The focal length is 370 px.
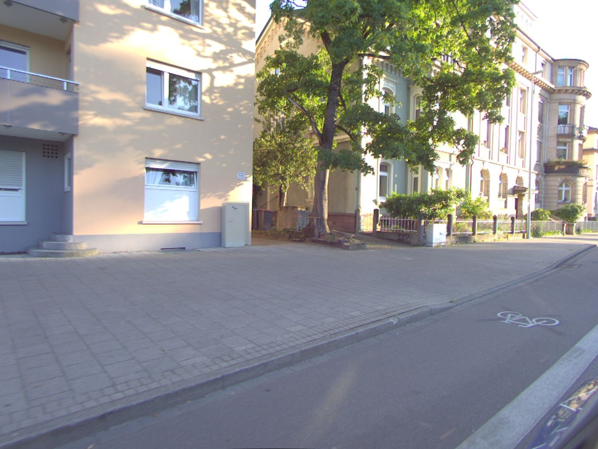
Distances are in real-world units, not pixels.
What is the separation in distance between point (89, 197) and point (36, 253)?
71.6 inches

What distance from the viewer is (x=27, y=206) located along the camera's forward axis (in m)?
9.65

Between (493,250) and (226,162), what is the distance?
11217mm

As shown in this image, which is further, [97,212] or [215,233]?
[215,233]

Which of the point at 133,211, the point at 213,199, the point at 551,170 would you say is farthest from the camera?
the point at 551,170

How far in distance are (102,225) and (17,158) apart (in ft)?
9.48

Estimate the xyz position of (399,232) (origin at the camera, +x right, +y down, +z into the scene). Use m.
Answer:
(4.50, 0.33, 17.12)

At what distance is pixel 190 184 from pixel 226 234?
1979mm

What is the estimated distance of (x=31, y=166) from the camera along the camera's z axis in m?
9.67

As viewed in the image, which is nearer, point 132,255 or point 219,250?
point 132,255

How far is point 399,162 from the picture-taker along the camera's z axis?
2144cm

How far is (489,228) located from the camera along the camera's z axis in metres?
22.0

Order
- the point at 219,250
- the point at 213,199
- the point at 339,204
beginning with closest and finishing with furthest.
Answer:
the point at 219,250, the point at 213,199, the point at 339,204

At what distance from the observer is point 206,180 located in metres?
11.8

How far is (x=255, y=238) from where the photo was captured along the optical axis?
52.2 feet

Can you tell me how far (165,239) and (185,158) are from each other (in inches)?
96.2

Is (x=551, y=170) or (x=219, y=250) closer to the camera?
(x=219, y=250)

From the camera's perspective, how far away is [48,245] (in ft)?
29.0

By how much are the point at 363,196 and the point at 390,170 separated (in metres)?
3.22

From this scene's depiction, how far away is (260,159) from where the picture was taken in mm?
16822

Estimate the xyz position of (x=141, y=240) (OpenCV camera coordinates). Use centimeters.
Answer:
(-456, 44, 1043)

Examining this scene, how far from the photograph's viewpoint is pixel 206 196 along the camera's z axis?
11.8m

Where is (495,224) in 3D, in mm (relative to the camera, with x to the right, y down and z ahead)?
(10818, 4, 21389)
